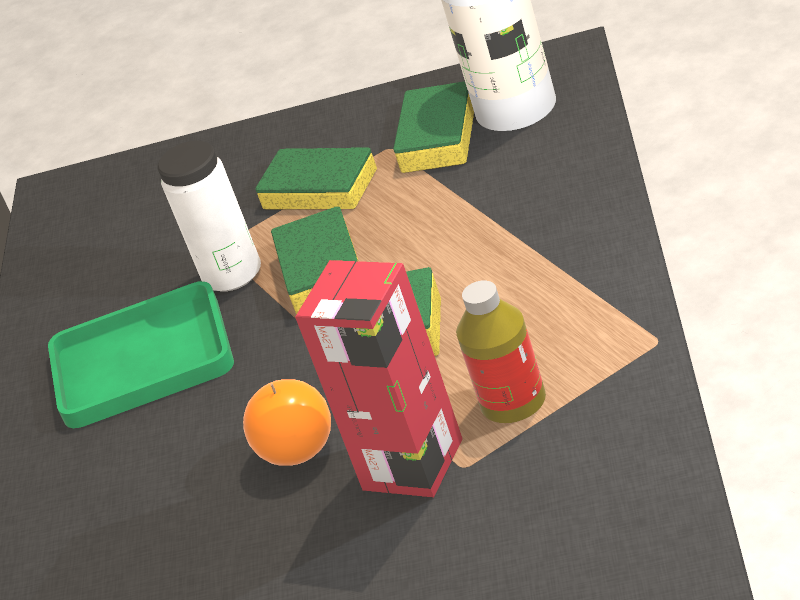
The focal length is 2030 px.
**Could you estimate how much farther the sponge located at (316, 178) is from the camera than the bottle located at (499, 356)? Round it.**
0.4 m

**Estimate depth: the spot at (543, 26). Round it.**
3.5 m

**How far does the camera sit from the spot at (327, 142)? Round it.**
2.2 m

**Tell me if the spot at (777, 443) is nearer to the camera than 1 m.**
No

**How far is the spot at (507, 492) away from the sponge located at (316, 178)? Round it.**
0.5 m

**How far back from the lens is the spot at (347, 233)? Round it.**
2.0 m

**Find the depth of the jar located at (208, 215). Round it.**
2.0 m

